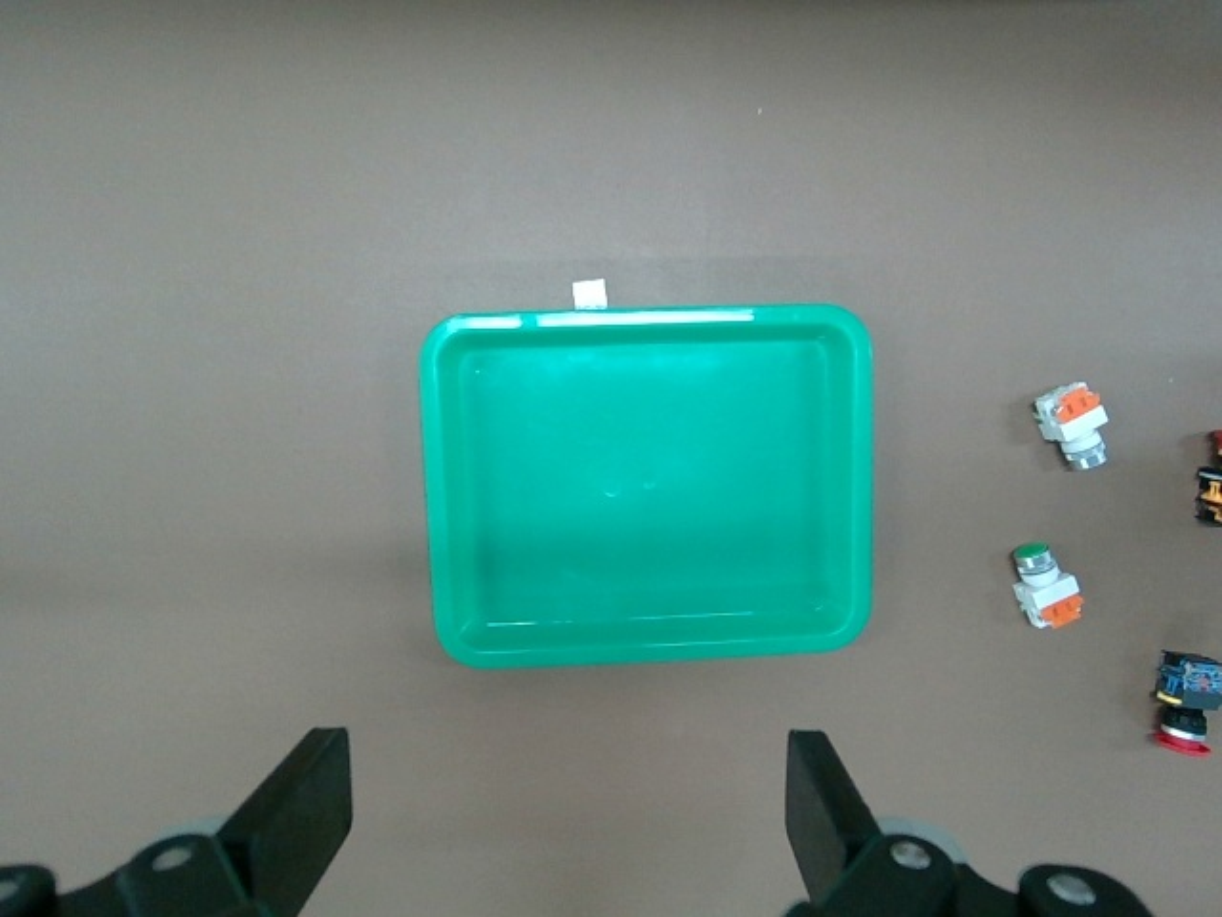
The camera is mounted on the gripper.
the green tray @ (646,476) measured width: 32.9 centimeters
